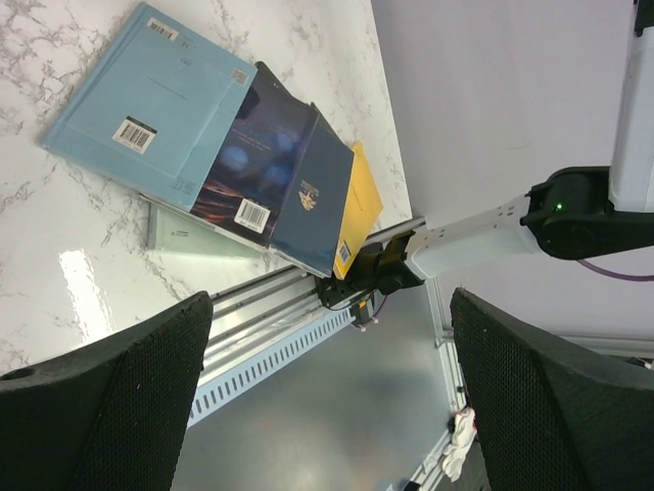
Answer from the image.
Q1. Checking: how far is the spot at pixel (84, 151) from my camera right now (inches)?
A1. 15.4 inches

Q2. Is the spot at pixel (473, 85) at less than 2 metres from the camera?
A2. yes

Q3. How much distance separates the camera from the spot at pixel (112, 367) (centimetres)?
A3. 8.3 centimetres

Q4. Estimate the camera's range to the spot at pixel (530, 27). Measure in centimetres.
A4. 72.0 centimetres

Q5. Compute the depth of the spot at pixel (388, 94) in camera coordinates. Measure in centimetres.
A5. 88.9 centimetres

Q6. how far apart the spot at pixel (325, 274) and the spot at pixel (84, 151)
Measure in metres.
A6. 0.319 metres

